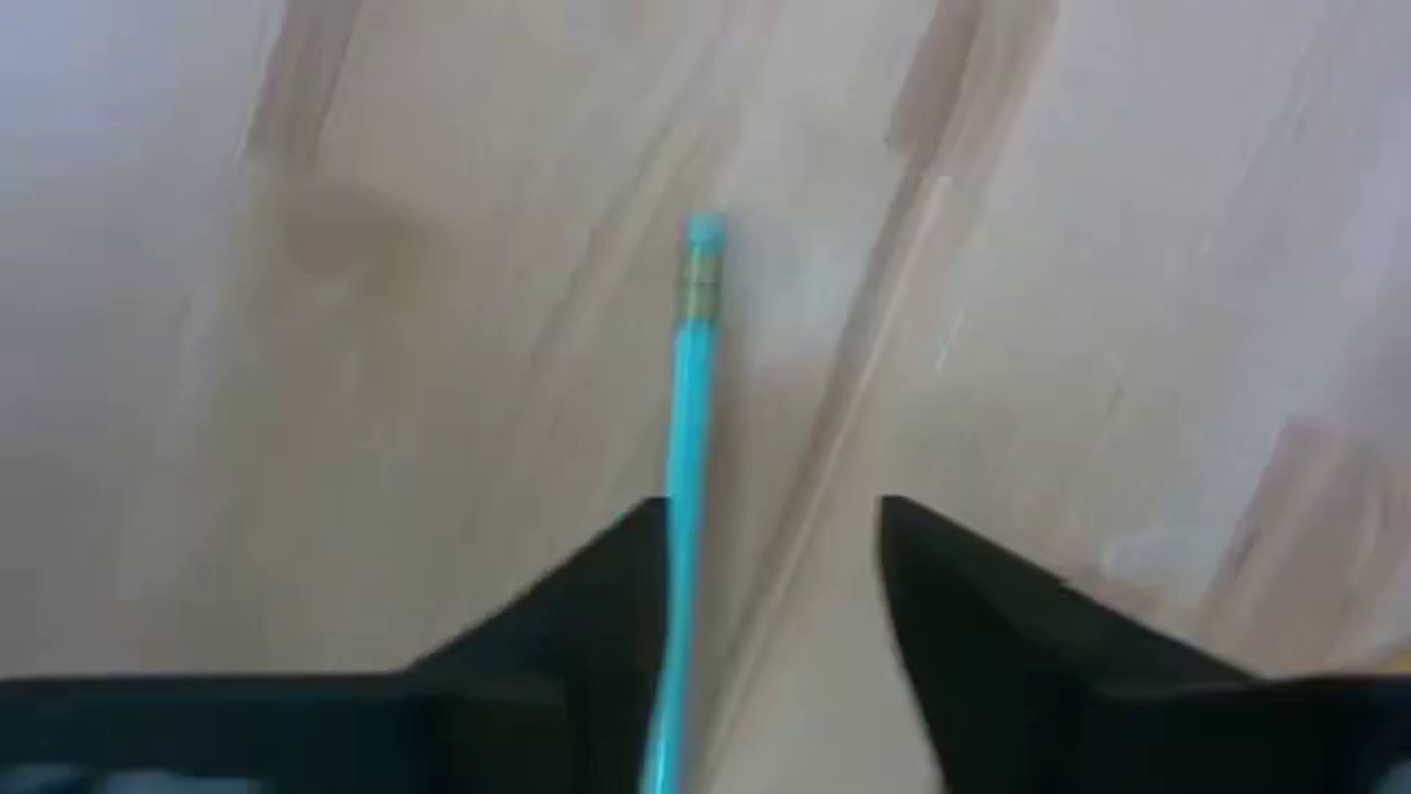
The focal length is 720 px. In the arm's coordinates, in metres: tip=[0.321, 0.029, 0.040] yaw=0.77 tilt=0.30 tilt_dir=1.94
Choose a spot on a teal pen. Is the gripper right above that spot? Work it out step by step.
Teal pen: at (688, 477)
Where the gripper would land: (742, 484)
Gap right in the picture ≈ -0.011 m
Gap up in the picture ≈ 0.002 m
Picture right, in the arm's axes = (cos(yaw), sin(yaw)) = (cos(0.77), sin(0.77)) = (0.718, 0.696)
Picture up, in the arm's axes = (-sin(yaw), cos(yaw)) = (-0.696, 0.718)
Move = gap right × picture right + gap up × picture up = -0.011 × (0.718, 0.696) + 0.002 × (-0.696, 0.718) = (-0.009, -0.006) m
New position = tip + move = (0.321, 0.029) + (-0.009, -0.006) = (0.312, 0.023) m
Length of the move = √((-0.009)² + (-0.006)²) = 0.011 m
Lined up (within 0.02 m)? 0.011 < 0.02, so yes
